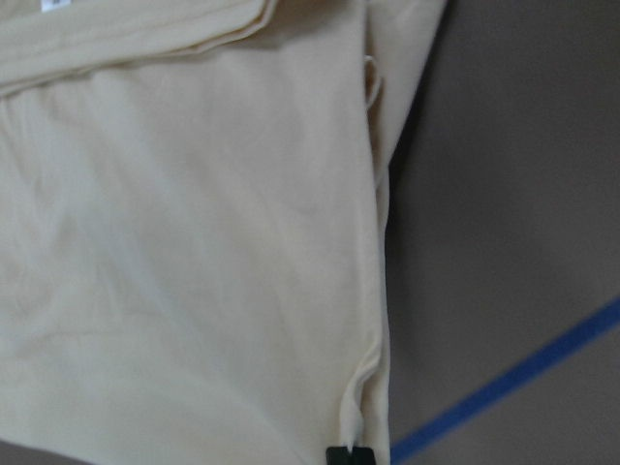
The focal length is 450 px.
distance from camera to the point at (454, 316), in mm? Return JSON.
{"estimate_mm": 221}
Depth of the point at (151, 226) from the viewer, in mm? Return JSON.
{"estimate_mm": 247}
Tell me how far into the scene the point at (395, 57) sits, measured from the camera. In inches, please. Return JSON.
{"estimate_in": 8.2}
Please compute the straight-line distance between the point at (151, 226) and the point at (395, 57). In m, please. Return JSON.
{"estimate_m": 0.154}
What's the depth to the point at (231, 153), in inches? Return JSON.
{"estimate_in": 9.1}
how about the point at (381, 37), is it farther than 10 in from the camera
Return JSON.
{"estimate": false}
